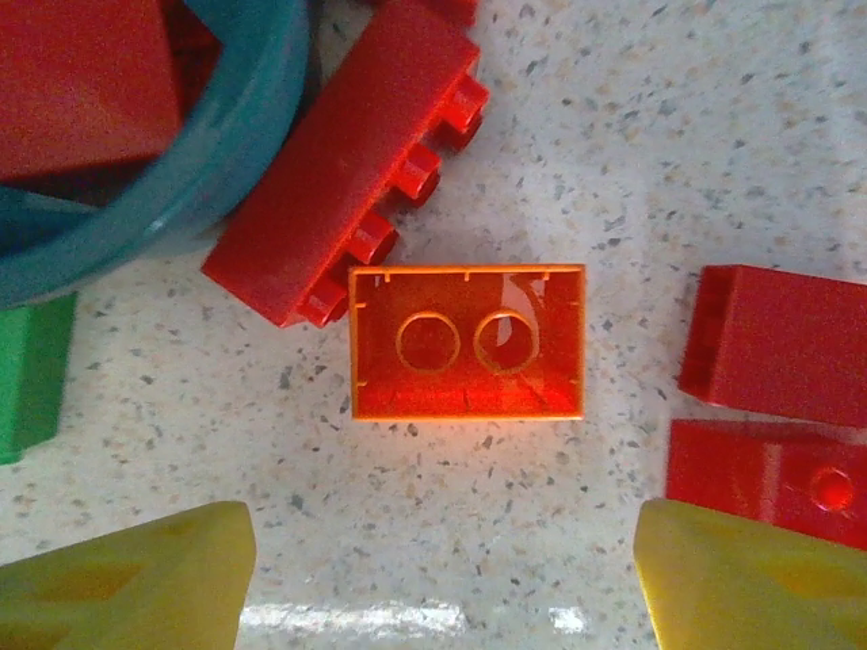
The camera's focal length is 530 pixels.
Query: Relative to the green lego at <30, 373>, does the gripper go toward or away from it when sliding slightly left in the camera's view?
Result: Toward
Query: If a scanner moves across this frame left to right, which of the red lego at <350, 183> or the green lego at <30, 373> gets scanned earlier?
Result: The green lego
